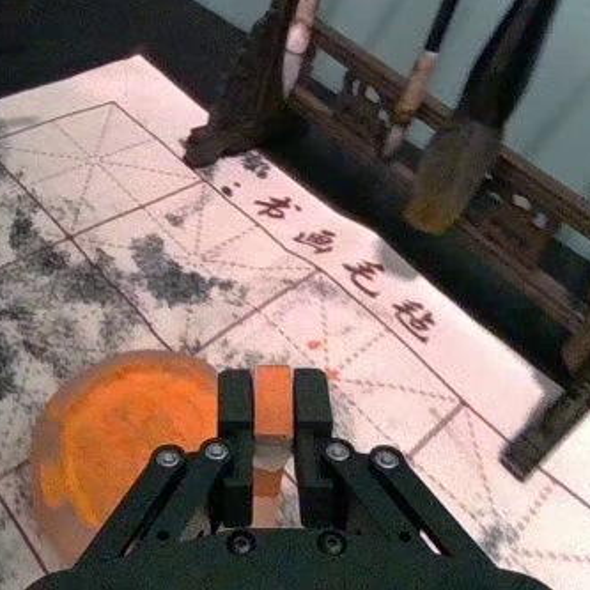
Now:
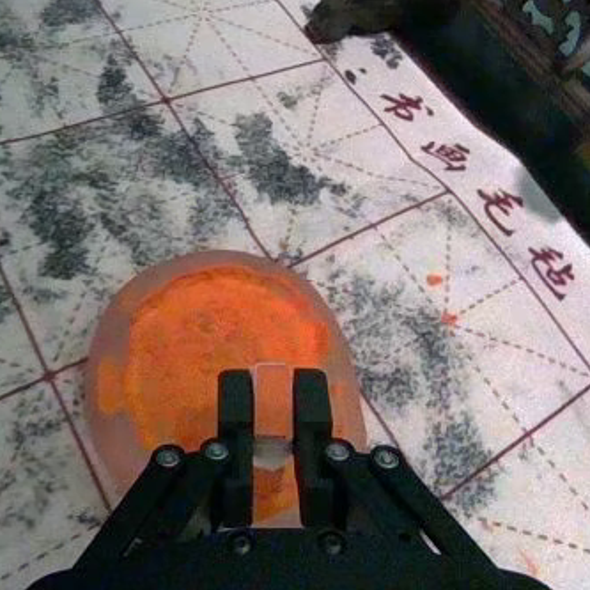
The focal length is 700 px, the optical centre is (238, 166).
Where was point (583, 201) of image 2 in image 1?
[427, 257]
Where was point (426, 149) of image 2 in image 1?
[297, 239]
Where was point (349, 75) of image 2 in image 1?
[226, 190]
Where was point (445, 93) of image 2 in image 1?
[309, 190]
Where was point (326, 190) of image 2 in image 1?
[216, 288]
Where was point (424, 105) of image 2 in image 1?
[292, 203]
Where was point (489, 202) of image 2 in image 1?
[355, 273]
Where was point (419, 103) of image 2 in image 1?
[288, 203]
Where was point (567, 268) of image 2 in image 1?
[428, 315]
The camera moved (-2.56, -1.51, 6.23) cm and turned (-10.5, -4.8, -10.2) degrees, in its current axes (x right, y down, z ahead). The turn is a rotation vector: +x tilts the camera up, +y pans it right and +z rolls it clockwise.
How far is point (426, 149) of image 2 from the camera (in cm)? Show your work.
In image 1: (297, 239)
Lens distortion: small
With the camera's turn undone = (297, 239) rotated by (10.5, 4.8, 10.2) degrees = (354, 126)
Disparity in x = 354 - 426 = -72 px
Pixels from centre = 354 - 238 = 116 px
Depth = (focal length × move right - pixels from centre × move ahead) / disparity = (700 × (-2.56) - 116 × 6.23) / (-72) = (-1792 - 722.68) / (-72) = -2514.68 / (-72) = 34.9 cm
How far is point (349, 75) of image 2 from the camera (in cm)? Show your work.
In image 1: (226, 190)
Lens distortion: small
With the camera's turn undone = (226, 190) rotated by (10.5, 4.8, 10.2) degrees = (292, 64)
Disparity in x = 292 - 349 = -57 px
Pixels from centre = 292 - 238 = 54 px
Depth = (focal length × move right - pixels from centre × move ahead) / disparity = (700 × (-2.56) - 54 × 6.23) / (-57) = (-1792 - 336.42) / (-57) = -2128.42 / (-57) = 37.3 cm
